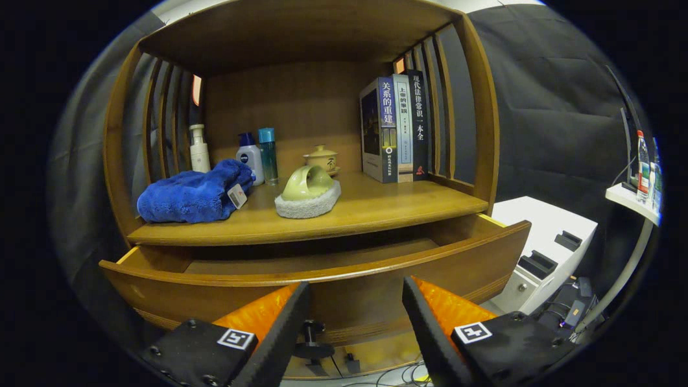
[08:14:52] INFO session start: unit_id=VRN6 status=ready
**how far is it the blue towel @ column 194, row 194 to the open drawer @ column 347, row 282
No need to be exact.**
about 23 cm

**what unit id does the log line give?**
the unit id is VRN6

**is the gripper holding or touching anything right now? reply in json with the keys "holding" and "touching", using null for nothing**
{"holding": null, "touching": null}

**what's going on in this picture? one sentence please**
a two-fingered gripper is in front of a wooden cabinet with an open drawer, and the shelf above holds a towel, some bottles, a scrubber, a small lidded pot and a few books.

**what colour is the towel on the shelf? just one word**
blue

